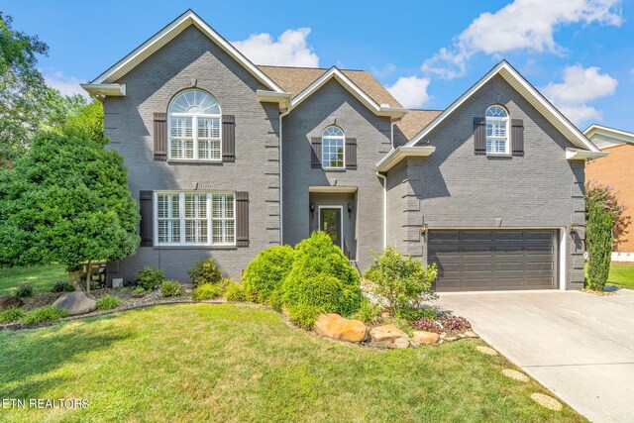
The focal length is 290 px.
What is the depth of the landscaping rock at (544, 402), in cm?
367.8
